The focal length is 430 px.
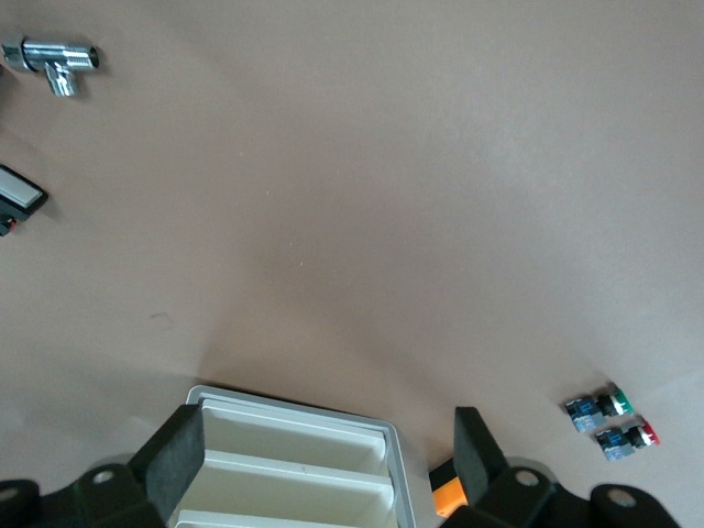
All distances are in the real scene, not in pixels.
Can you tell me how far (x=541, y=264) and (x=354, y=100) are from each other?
27.1 cm

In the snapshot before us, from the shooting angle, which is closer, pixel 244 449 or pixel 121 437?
pixel 244 449

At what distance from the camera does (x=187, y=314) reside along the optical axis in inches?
18.75

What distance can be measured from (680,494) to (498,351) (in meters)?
0.572

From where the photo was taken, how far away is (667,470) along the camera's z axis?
0.731 m

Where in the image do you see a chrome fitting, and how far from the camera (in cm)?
[55, 61], 31.3 cm

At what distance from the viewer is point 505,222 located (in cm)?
43.6

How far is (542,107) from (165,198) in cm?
35.1

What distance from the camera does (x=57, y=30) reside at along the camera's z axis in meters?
0.317

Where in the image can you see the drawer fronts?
(292,462)

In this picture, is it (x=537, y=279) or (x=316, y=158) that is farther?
(x=537, y=279)

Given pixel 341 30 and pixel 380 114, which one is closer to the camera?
pixel 341 30

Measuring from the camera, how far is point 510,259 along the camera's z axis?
46.2 cm

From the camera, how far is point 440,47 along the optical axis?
340mm

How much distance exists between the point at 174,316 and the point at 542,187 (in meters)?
0.414

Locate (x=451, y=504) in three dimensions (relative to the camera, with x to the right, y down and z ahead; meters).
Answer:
(0.145, 0.355, 0.638)

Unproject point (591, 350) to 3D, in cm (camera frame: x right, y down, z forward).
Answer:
(30.7, 10.6, 55.2)

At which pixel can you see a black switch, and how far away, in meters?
(17, 198), 0.361 meters

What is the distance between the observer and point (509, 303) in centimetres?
49.7

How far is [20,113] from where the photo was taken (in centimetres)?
34.7
